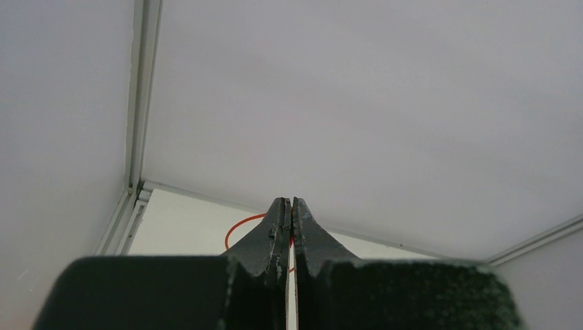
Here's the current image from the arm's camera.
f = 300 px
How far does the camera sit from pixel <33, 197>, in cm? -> 32.8 cm.
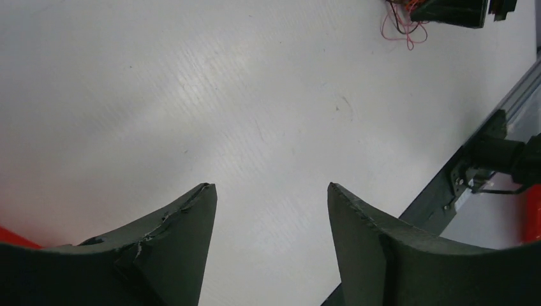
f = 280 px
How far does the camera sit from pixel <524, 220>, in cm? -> 75.8 cm.
